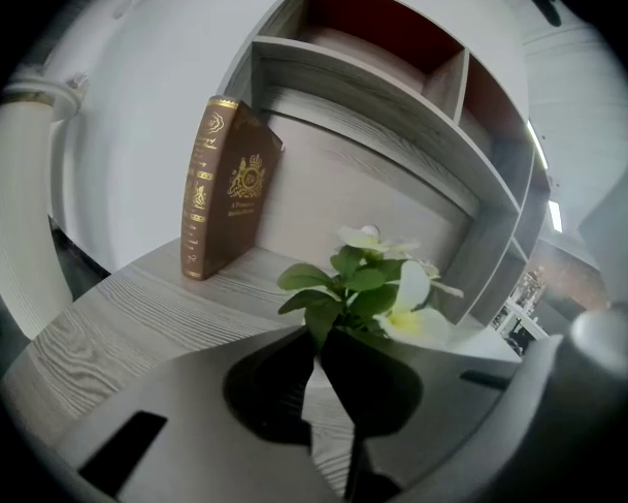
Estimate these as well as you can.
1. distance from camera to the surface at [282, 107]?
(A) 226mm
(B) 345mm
A
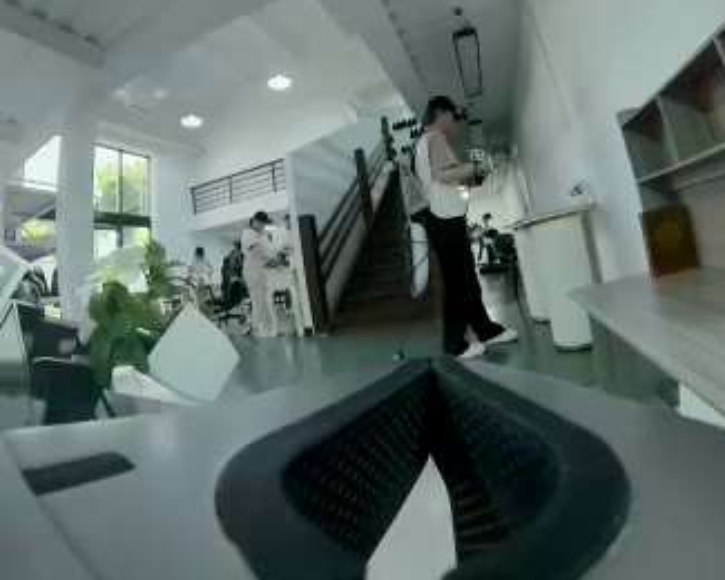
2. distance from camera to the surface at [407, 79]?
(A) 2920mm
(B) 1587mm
A
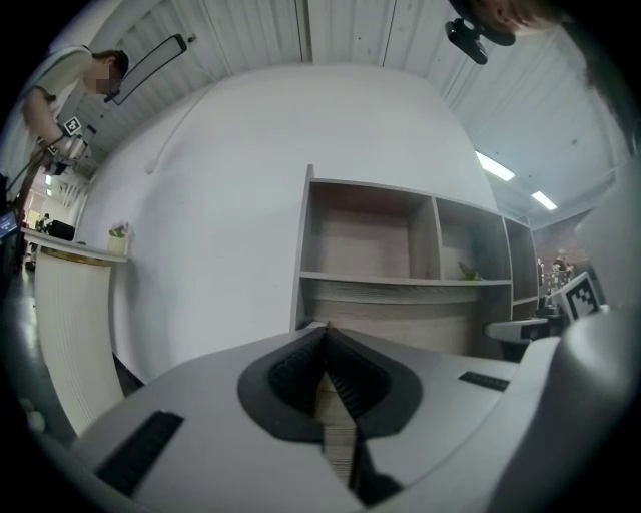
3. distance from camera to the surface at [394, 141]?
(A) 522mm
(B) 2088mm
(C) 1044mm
A
